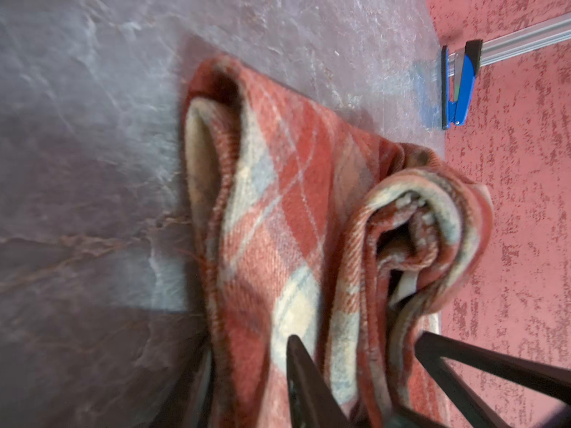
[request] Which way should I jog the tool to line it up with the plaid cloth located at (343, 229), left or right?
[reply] right
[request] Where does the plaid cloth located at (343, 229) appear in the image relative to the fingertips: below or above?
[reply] above
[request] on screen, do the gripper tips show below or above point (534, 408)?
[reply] above
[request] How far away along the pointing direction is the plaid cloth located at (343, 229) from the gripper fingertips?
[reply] ~66 mm
